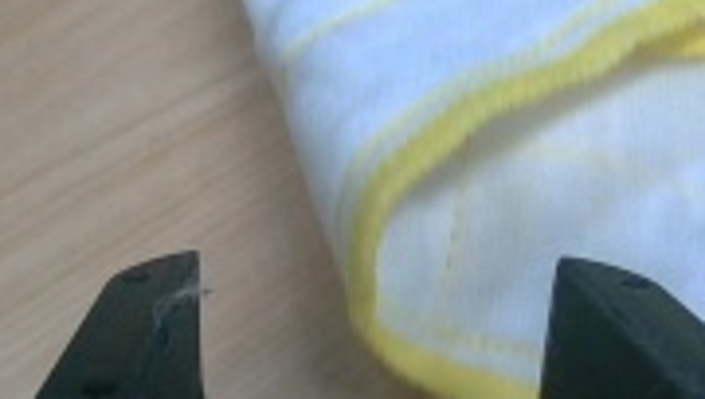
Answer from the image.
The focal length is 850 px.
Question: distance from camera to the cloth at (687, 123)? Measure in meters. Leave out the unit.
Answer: 0.155

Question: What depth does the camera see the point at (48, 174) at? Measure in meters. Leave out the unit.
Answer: 0.183

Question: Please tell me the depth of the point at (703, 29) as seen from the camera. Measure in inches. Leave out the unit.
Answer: 6.2

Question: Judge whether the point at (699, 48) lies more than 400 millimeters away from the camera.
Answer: no

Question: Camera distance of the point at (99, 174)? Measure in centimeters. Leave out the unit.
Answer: 18.2

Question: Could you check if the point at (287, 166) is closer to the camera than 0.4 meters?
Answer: yes

